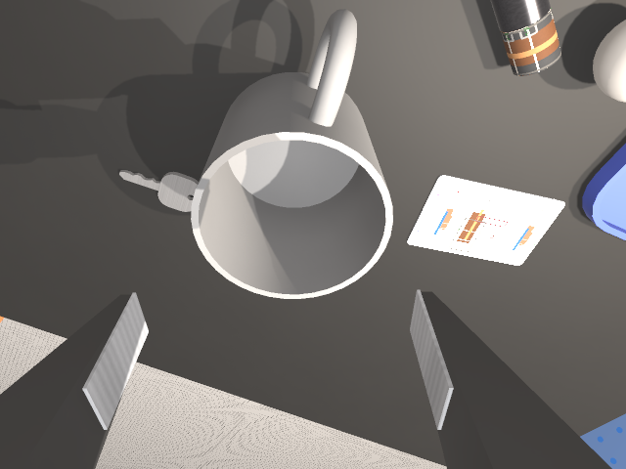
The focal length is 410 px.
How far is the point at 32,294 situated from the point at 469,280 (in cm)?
32.3

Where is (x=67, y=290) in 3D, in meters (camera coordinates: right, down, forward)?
(-0.182, 0.042, 0.295)

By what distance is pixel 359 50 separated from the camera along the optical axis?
0.673 feet

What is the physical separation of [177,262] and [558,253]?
264 millimetres

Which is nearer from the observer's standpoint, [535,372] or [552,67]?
[552,67]

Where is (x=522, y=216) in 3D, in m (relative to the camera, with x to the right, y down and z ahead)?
(0.135, -0.012, 0.267)

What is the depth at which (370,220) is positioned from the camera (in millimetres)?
196

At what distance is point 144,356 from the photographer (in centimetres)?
34.2

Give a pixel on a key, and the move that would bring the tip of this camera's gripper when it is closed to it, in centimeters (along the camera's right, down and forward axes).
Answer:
[168, 188], offset (-7.7, -5.0, 12.9)

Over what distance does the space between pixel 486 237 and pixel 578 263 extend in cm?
7.5

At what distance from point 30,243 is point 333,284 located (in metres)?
0.216

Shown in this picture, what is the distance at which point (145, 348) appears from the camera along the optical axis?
0.336 m

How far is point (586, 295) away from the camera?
1.024 ft

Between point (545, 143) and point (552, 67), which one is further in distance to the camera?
point (545, 143)

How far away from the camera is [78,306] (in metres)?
0.305

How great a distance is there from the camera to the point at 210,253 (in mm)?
177

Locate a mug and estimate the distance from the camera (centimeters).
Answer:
(295, 188), 24.6 centimeters

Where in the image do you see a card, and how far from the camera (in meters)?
[483, 220], 0.268 meters

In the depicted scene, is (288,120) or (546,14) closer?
(288,120)

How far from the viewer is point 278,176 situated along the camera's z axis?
241 millimetres
